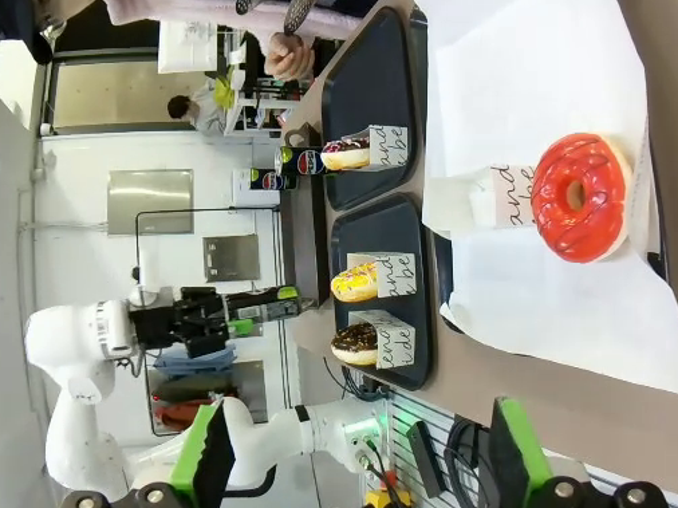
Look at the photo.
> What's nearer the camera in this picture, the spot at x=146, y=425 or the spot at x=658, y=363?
The spot at x=658, y=363.
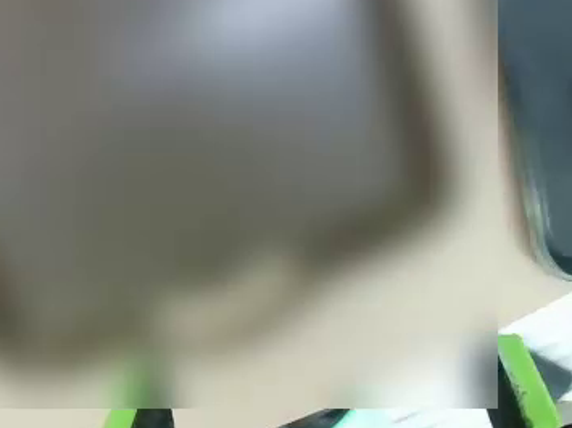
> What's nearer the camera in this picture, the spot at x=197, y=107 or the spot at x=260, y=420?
The spot at x=197, y=107.
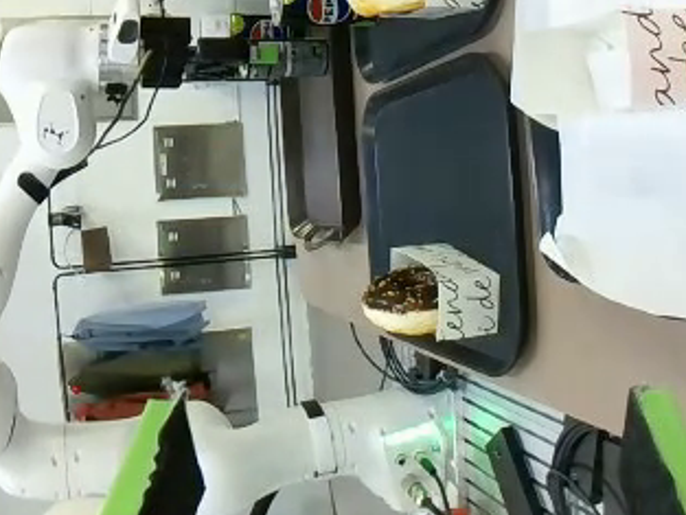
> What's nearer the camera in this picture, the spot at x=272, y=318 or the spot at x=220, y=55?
The spot at x=220, y=55.
